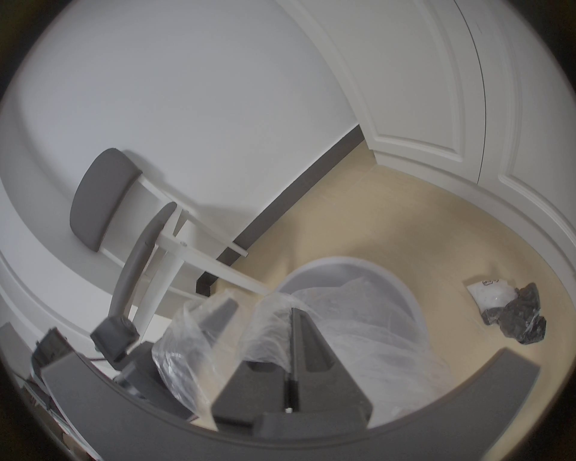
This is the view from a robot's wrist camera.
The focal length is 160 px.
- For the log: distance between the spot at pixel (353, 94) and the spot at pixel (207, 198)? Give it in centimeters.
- approx 65.5 cm
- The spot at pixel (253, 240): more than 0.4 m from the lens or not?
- yes
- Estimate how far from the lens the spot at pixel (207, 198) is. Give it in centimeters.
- Depth: 60.4 cm.
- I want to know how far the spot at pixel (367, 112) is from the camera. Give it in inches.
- I'd estimate 14.9 in.
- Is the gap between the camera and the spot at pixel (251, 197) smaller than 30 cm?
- no
